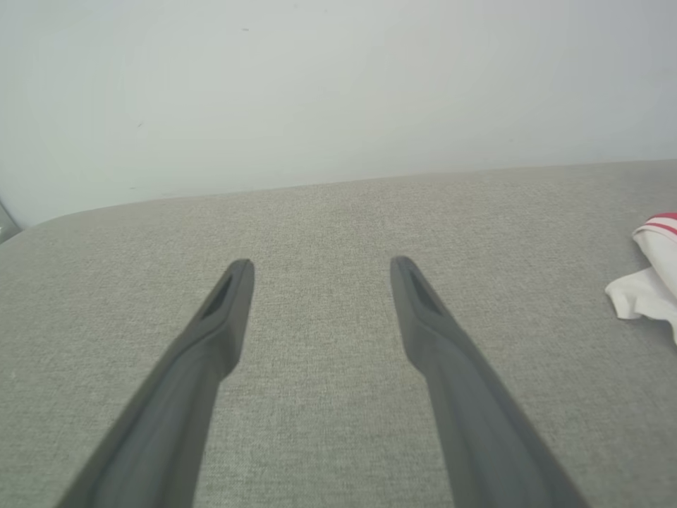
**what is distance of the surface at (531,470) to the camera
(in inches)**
2.0in.

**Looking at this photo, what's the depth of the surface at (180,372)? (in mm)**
68mm.

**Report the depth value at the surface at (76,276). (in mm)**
293mm.

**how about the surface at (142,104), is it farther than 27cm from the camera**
Yes.

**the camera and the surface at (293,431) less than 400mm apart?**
Yes.

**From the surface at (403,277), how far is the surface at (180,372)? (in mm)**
59mm.

